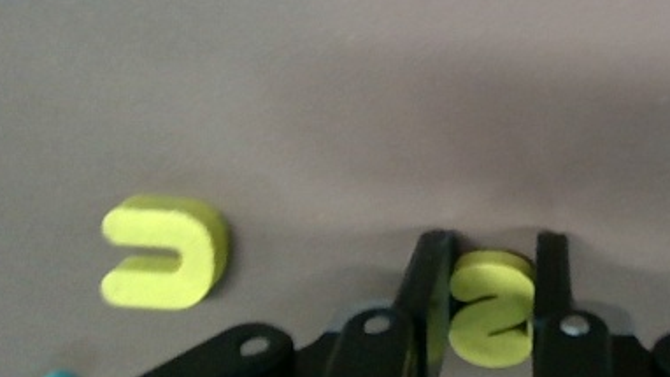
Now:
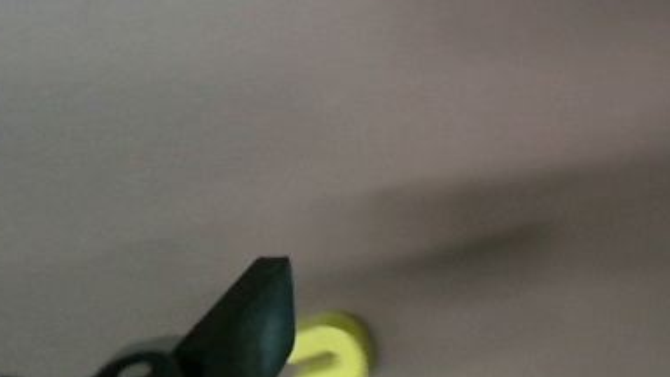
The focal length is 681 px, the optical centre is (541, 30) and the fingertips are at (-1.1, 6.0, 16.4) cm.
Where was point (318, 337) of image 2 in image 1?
[168, 227]
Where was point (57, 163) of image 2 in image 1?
out of view
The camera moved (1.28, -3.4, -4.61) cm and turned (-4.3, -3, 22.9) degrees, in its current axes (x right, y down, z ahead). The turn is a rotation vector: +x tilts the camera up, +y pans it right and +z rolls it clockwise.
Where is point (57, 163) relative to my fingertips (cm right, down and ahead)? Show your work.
Same point in image 1: out of view, so can't triangulate
Depth by eye ~ 19.7 cm
Right of the camera ~ -14.2 cm
Down from the camera ~ 3.9 cm
From the fingertips = (right, down, depth) - fingertips = (-14.2, 3.9, 19.7) - (-1.1, 6.0, 16.4) = (-13.1, -2.1, 3.3) cm
Between the fingers? no
